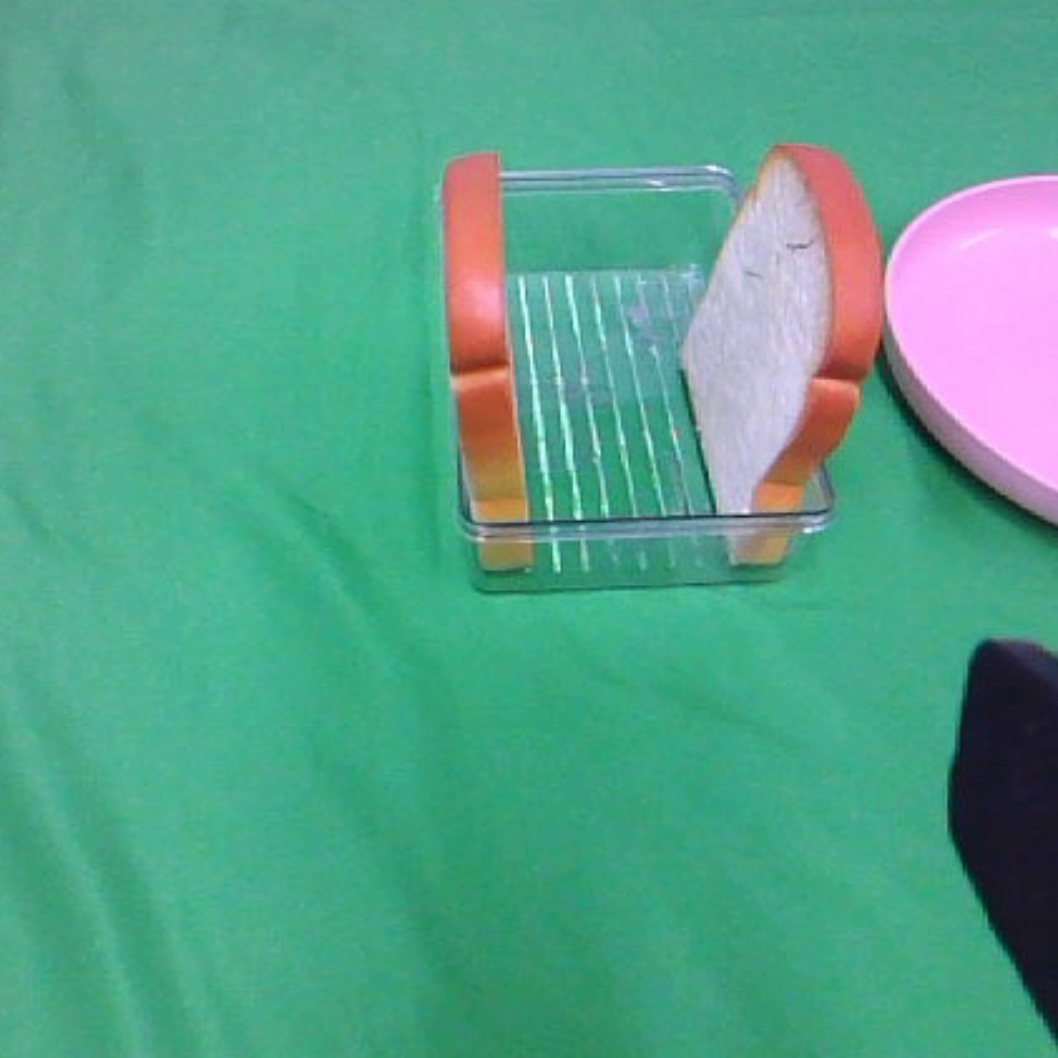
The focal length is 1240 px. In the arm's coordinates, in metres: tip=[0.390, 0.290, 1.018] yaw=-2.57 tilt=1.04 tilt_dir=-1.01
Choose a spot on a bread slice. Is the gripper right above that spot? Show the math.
Bread slice: pixel (780, 345)
Spot straight below the gripper: below the picture
Error right in the picture ~ 0.120 m
Error up in the picture ~ 0.236 m
Picture right, in the arm's axes = (cos(yaw), sin(yaw)) = (cos(-2.57), sin(-2.57)) = (-0.841, -0.541)
Picture up, in the arm's axes = (-sin(yaw), cos(yaw)) = (0.541, -0.841)
Move = error right * picture right + error up * picture up = 0.120 * (-0.841, -0.541) + 0.236 * (0.541, -0.841) = (0.027, -0.263) m
New position = tip + move = (0.390, 0.290) + (0.027, -0.263) = (0.417, 0.027) m
Length of the move = sqrt(0.027**2 + (-0.263)**2) = 0.264 m
Lined up (within 0.02 m)? 0.264 >= 0.02, so no
